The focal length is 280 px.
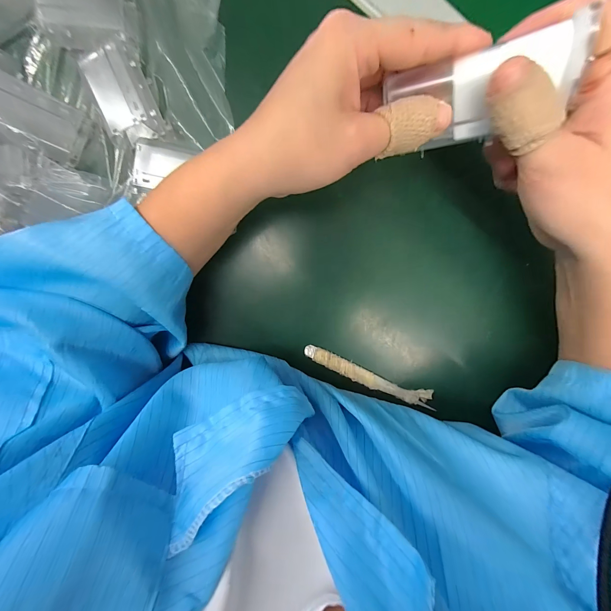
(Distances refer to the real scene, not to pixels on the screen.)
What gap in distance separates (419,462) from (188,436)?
0.485 ft

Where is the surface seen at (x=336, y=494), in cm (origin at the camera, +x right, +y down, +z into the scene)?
(1.5, 9.4, 13.8)

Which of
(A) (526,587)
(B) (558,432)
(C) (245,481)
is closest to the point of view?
(C) (245,481)

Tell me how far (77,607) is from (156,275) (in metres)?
0.143

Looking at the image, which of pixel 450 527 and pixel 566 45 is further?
pixel 450 527

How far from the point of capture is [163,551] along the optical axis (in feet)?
0.399

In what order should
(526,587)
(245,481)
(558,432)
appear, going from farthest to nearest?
(558,432), (526,587), (245,481)

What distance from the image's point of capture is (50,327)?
6.12 inches

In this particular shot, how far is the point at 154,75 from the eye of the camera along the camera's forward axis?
0.672 feet

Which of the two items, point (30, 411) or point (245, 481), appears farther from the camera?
point (30, 411)

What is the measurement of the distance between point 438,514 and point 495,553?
0.102ft

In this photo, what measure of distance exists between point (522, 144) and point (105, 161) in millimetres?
280

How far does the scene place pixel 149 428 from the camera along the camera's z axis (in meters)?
0.154

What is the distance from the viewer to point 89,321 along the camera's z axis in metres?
0.169

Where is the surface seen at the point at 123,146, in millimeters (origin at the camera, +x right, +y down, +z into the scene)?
(-140, -123, 213)

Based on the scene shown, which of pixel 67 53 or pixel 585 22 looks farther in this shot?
pixel 67 53

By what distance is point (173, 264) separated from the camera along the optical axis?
0.559 ft

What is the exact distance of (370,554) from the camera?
12.3cm

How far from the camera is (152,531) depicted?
122 millimetres

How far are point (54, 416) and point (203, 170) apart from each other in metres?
0.158

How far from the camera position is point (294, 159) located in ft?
0.448

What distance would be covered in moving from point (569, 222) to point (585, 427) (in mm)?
141

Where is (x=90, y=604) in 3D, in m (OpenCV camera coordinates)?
(-0.078, 0.109, 0.101)
